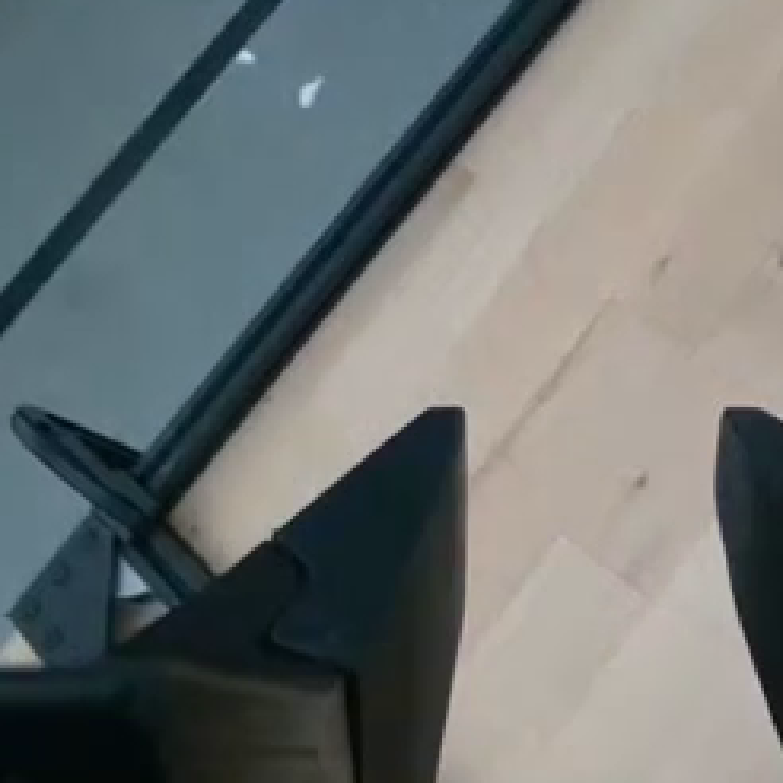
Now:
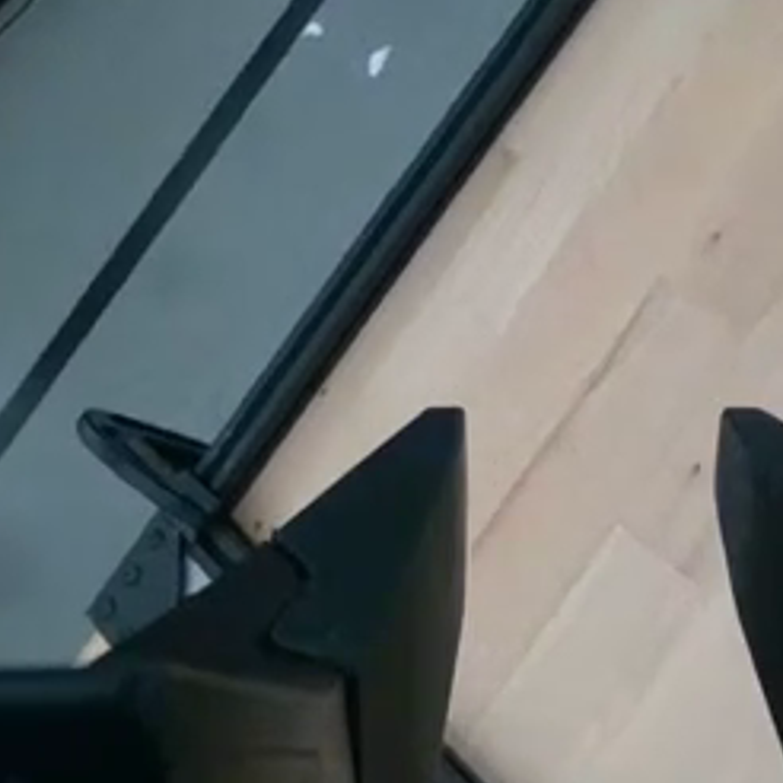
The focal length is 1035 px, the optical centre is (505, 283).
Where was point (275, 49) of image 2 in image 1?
[205, 72]
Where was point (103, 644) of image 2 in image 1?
[24, 645]
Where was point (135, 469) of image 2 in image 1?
[71, 467]
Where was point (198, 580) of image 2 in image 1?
[132, 582]
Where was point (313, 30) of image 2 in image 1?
[245, 57]
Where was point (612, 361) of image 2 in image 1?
[561, 376]
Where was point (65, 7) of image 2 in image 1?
out of view
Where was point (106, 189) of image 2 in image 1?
[18, 204]
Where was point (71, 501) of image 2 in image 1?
out of view
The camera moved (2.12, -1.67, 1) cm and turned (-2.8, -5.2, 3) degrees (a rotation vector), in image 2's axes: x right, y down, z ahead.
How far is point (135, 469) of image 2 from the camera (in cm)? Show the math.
In image 1: (71, 467)
Lens distortion: small
Without the rotation = (71, 467) rotated by (2.8, 5.2, -3) degrees = (189, 429)
Parallax in x = 189 − 135 = 54 px
Pixels from centre = 189 − 505 = -316 px
Depth = (focal length × move right − pixels from centre × move ahead) / parallax = (1035 × 2.12 − (-316) × 1) / 54 = (2194.2 − (-316)) / 54 = 2510.2 / 54 = 46.5 cm
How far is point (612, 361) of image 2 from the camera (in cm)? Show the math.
In image 1: (561, 376)
Lens distortion: small
Without the rotation = (561, 376) rotated by (2.8, 5.2, -3) degrees = (659, 320)
Parallax in x = 659 − 612 = 47 px
Pixels from centre = 659 − 505 = 154 px
Depth = (focal length × move right − pixels from centre × move ahead) / parallax = (1035 × 2.12 − 154 × 1) / 47 = (2194.2 − 154) / 47 = 2040.2 / 47 = 43.4 cm
